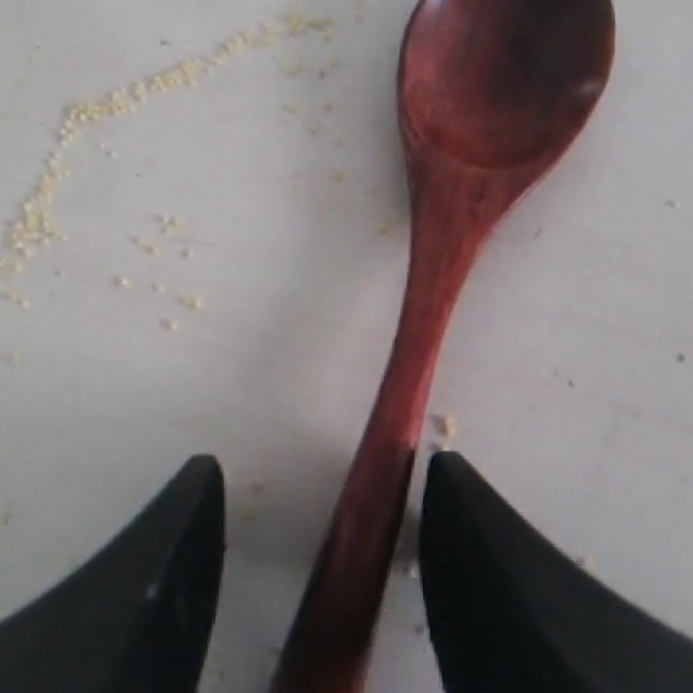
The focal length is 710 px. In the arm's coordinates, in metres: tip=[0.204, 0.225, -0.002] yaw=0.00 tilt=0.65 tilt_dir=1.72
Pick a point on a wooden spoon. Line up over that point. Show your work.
Wooden spoon: pixel (501, 78)
Spot straight below the gripper: (328, 506)
Offset right in the image ≈ 0.033 m
Offset up in the image ≈ 0.086 m
Image right, in the arm's axes = (cos(yaw), sin(yaw)) = (cos(0.00), sin(0.00)) = (1.000, 0.000)
Image up, in the arm's axes = (-sin(yaw), cos(yaw)) = (0.000, 1.000)
Move = offset right × image right + offset up × image up = 0.033 × (1.000, 0.000) + 0.086 × (0.000, 1.000) = (0.033, 0.086) m
New position = tip + move = (0.204, 0.225) + (0.033, 0.086) = (0.237, 0.311) m
Distance to move = √(0.033² + 0.086²) = 0.092 m
Lined up before the move (within 0.02 m)? 0.092 ≥ 0.02, so no
